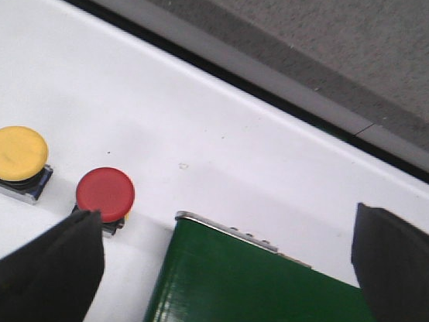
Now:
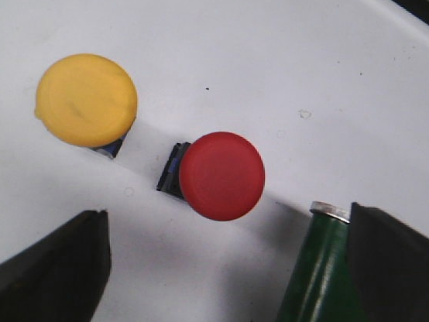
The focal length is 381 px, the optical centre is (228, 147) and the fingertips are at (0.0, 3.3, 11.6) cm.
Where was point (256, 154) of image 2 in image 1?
[128, 180]
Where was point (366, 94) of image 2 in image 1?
[228, 150]
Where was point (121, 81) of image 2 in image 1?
[37, 140]
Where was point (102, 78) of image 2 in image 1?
[24, 138]
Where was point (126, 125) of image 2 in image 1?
[40, 165]
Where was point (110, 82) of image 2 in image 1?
[30, 140]
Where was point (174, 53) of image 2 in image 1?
[84, 130]
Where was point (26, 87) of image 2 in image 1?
out of view
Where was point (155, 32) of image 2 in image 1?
[70, 117]
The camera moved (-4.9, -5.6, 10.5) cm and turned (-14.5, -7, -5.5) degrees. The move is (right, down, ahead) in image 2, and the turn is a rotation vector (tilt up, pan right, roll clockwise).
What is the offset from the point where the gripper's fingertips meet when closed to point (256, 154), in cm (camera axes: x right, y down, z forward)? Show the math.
Match in image 1: (128, 180)
Lens distortion: small
Without the rotation = (128, 180) rotated by (14.5, 7, 5.5) degrees = (178, 76)
Parallax in x = 178 - 256 = -78 px
Pixels from centre = 178 - 228 = -50 px
Depth = (focal length * move right - pixels from centre * move ahead) / parallax = (381 * (-4.9) - (-50) * 10.5) / (-78) = (-1866.9 - (-525)) / (-78) = -1341.9 / (-78) = 17.2 cm
Right of the camera = (x - centre x) * depth / focal length = (256 - 228) * 17.2 / 381 = 1.3 cm
Down from the camera = (y - centre y) * depth / focal length = (154 - 147) * 17.2 / 381 = 0.3 cm
Offset = (right, down, depth) - fingertips = (1.3, 0.3, 17.2) - (0.0, 3.3, 11.6) = (1.3, -3.0, 5.6) cm
Between the fingers? no
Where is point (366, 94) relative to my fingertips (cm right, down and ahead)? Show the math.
Match in image 1: (228, 150)
Lens distortion: small
Without the rotation = (228, 150) rotated by (14.5, 7, 5.5) degrees = (280, 54)
Parallax in x = 280 - 366 = -86 px
Pixels from centre = 280 - 228 = 52 px
Depth = (focal length * move right - pixels from centre * move ahead) / parallax = (381 * (-4.9) - 52 * 10.5) / (-86) = (-1866.9 - 546) / (-86) = -2412.9 / (-86) = 28.1 cm
Right of the camera = (x - centre x) * depth / focal length = (366 - 228) * 28.1 / 381 = 10.2 cm
Down from the camera = (y - centre y) * depth / focal length = (94 - 147) * 28.1 / 381 = -3.9 cm
Offset = (right, down, depth) - fingertips = (10.2, -3.9, 28.1) - (0.0, 3.3, 11.6) = (10.2, -7.2, 16.5) cm
Between the fingers? no
